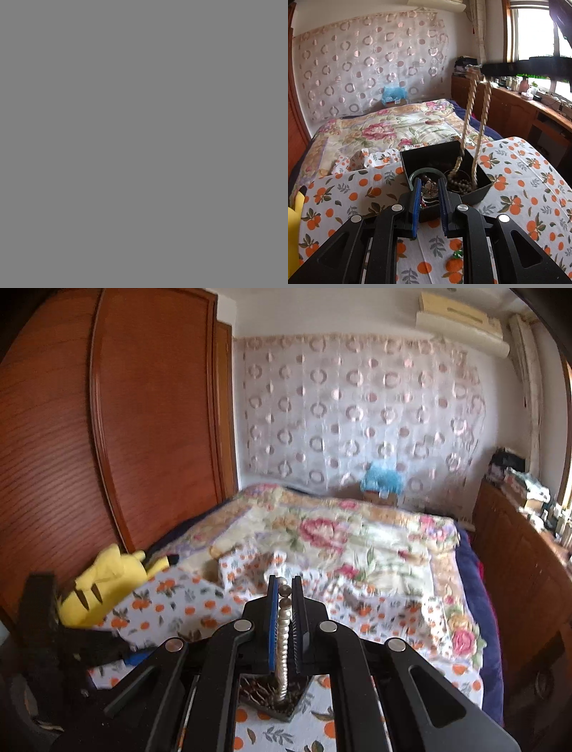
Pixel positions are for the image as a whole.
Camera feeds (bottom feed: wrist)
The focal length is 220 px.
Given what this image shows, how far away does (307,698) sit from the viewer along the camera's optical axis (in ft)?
0.746

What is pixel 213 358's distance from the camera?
0.937 meters

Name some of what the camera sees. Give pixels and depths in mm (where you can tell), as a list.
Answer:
- box (286, 709): 181 mm
- pearl necklace (284, 645)
- wooden wardrobe (107, 430): 584 mm

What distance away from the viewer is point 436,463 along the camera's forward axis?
1511 millimetres

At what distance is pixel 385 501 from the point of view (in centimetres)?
164.3

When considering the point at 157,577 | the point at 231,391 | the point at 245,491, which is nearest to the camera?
the point at 157,577

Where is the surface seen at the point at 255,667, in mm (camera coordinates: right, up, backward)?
(-10, -47, -63)

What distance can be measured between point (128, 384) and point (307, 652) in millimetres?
1047

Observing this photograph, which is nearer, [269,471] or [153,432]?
[153,432]

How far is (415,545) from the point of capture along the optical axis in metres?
0.979

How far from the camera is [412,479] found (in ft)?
5.547

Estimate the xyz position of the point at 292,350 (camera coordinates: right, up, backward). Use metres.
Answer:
(0.065, 1.619, -1.513)

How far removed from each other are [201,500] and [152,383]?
29.46 inches

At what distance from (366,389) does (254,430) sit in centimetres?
117.1

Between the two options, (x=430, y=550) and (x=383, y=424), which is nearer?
(x=430, y=550)

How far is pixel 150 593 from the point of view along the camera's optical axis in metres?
0.386

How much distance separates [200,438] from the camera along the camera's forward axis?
110.4 centimetres

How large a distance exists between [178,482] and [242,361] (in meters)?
1.592
